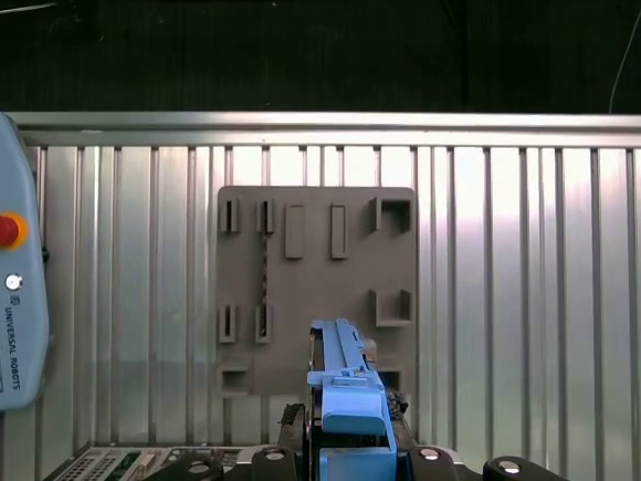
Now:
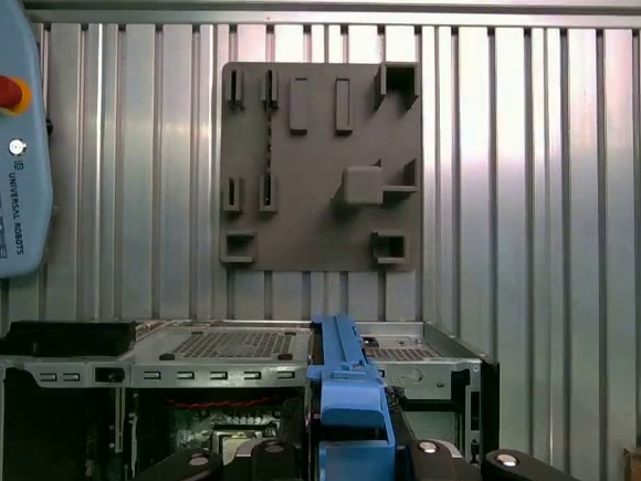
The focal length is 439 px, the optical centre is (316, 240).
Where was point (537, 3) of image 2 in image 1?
[532, 123]
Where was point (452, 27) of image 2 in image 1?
[448, 147]
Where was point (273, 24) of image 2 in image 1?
[269, 146]
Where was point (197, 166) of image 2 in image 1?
[193, 292]
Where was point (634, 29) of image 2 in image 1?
[628, 148]
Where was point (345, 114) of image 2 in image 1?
[340, 241]
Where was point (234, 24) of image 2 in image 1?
[230, 146]
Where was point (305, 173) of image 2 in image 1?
[301, 299]
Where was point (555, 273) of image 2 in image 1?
[551, 394]
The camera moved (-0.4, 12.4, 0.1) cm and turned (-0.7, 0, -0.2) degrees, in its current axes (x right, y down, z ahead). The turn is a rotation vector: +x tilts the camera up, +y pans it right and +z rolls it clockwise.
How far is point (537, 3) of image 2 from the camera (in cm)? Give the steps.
Match in image 1: (532, 123)
Lens distortion: small
Without the rotation = (532, 123) rotated by (0.7, 0, 0.2) degrees = (533, 118)
Disparity in y = 118 - 3 = 115 px
Pixels from centre = 118 - 240 = -122 px
Depth = (focal length * move down - pixels from centre * move ahead) / disparity = (439 * 12.4 - (-122) * 0.1) / 115 = (5443.6 - (-12.2)) / 115 = 5455.8 / 115 = 47.4 cm
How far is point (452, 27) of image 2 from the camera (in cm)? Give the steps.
Match in image 1: (448, 147)
Lens distortion: small
Without the rotation = (448, 147) rotated by (0.7, 0, 0.2) degrees = (449, 142)
Disparity in y = 142 - 27 = 115 px
Pixels from centre = 142 - 240 = -98 px
Depth = (focal length * move down - pixels from centre * move ahead) / disparity = (439 * 12.4 - (-98) * 0.1) / 115 = (5443.6 - (-9.8)) / 115 = 5453.4 / 115 = 47.4 cm
